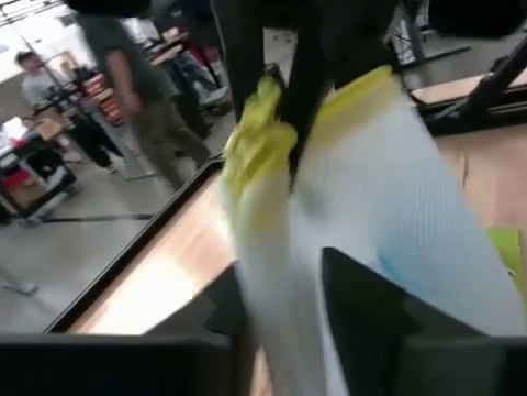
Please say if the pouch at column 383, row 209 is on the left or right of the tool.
right
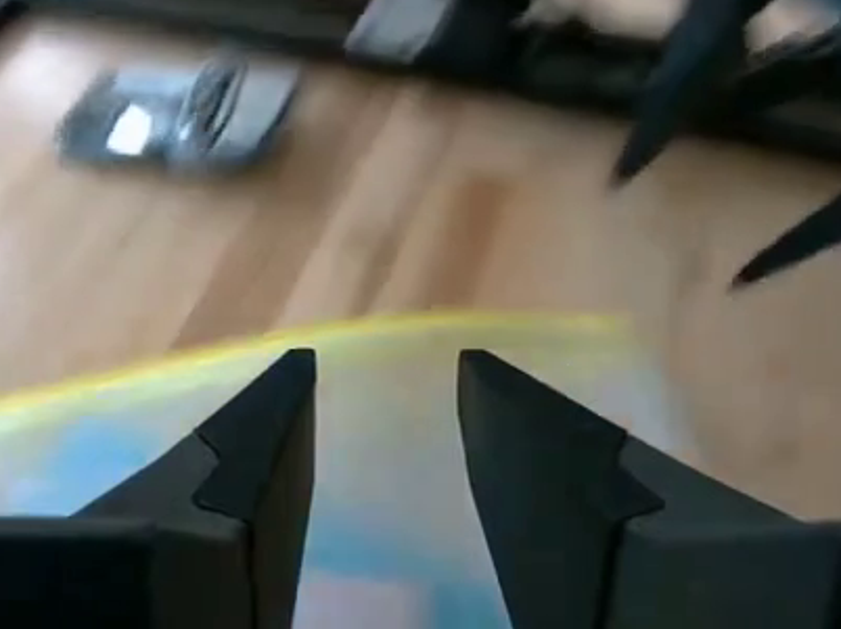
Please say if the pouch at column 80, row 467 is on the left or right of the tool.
left
